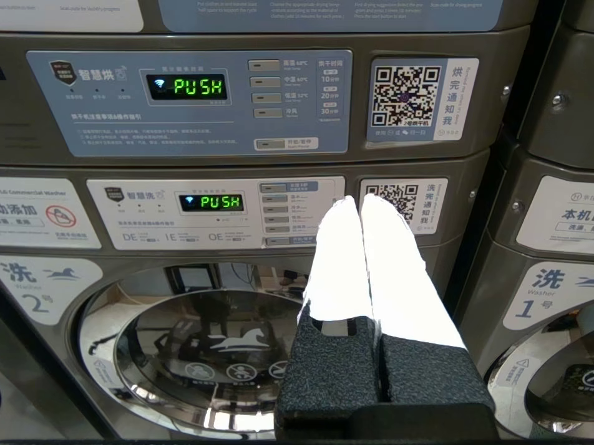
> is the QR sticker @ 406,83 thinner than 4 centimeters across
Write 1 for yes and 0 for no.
0
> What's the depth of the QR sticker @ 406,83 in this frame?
About 38.2 centimeters
